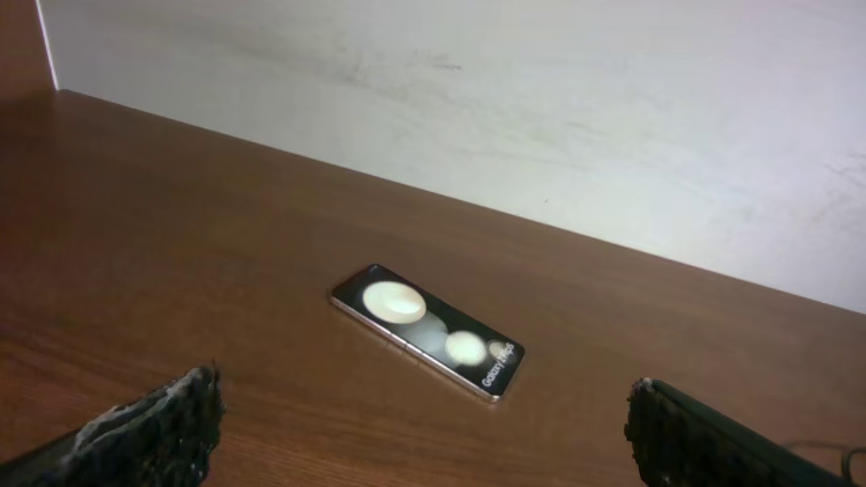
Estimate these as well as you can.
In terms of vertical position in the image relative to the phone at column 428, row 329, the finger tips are further down.
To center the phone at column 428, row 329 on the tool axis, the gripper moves 0.2 in to the left and 6.1 in down.
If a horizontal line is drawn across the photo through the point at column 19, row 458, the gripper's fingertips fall above it.
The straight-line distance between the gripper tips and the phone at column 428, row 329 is 10.9 in.
